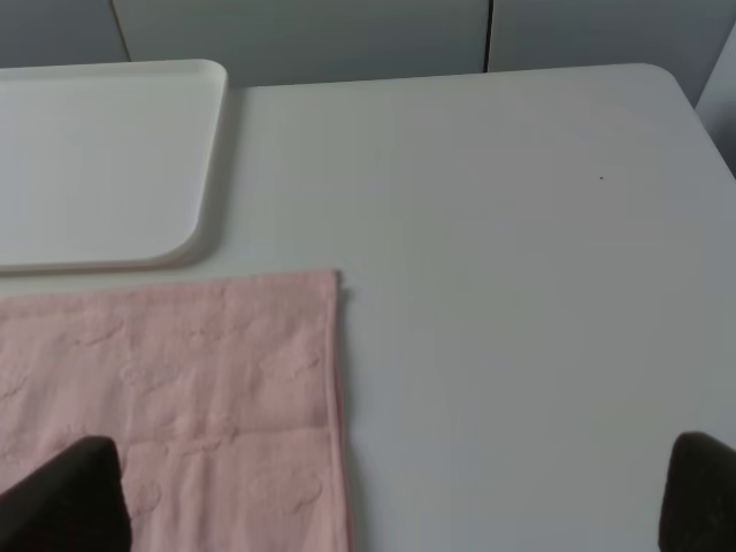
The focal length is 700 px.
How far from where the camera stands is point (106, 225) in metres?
0.525

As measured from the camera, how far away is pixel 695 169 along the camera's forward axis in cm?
55.9

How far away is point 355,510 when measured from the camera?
0.378m

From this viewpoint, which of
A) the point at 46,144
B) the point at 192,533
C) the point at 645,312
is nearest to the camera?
the point at 192,533

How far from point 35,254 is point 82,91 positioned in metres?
0.202

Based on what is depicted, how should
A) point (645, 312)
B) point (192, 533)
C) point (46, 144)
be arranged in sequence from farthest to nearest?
point (46, 144) → point (645, 312) → point (192, 533)

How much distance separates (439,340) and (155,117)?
0.334m

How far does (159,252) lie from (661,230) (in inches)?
14.37

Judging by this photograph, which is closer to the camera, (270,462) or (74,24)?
(270,462)

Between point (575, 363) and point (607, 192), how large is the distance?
0.167m

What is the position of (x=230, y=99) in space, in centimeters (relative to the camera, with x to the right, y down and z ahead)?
(-12.5, -15.9, 62.7)

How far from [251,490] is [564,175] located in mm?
341

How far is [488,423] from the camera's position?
1.351 feet

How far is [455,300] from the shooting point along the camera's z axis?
0.473 meters

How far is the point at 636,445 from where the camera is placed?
15.83 inches

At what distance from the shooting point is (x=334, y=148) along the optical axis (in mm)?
581

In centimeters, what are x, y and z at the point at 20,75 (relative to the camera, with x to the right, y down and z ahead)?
(-32.3, -18.6, 65.0)

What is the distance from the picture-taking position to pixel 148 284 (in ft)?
1.594

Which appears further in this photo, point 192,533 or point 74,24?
point 74,24

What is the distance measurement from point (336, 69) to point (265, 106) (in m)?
0.156

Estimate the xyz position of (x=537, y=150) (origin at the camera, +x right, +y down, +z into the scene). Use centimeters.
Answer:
(13.6, -10.5, 57.7)

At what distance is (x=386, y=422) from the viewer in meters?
0.413

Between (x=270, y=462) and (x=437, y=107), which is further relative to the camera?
(x=437, y=107)
